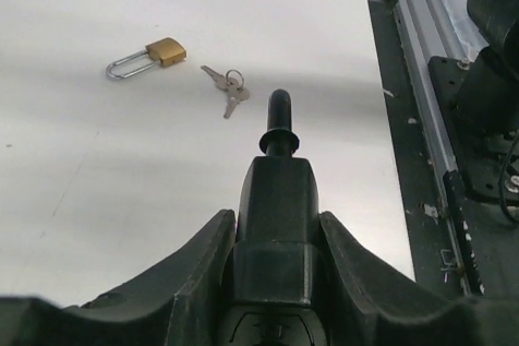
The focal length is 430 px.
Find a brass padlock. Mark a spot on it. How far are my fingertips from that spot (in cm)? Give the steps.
Where the fingertips would meet: pixel (274, 219), depth ~ 14.9 cm
Brass padlock: pixel (165, 51), depth ~ 39.4 cm
Ahead = object depth - fingertip depth = 39.4 - 14.9 = 24.5 cm
Right of the fingertips ~ -10.8 cm
Down from the fingertips ~ -12.5 cm
Total distance = sqrt(ahead**2 + right**2 + down**2) = sqrt(24.5**2 + (-10.8)**2 + (-12.5)**2) = 29.5 cm
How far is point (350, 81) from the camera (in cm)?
42.6
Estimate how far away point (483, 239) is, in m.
0.307
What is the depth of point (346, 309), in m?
0.085
